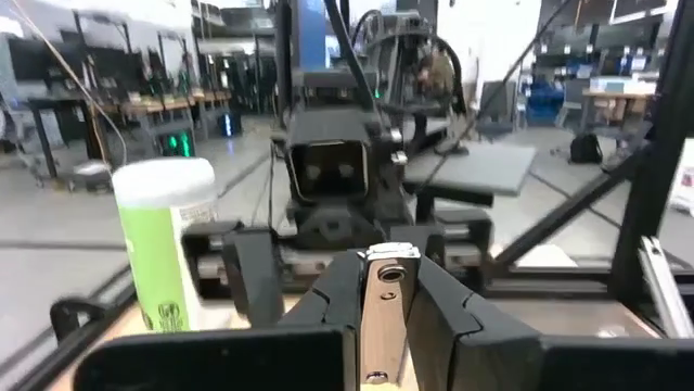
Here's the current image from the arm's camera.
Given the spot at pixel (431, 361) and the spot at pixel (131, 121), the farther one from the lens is the spot at pixel (131, 121).
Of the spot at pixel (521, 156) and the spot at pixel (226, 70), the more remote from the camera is the spot at pixel (226, 70).
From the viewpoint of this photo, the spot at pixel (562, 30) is 503 cm away.
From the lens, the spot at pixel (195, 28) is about 504 cm away.
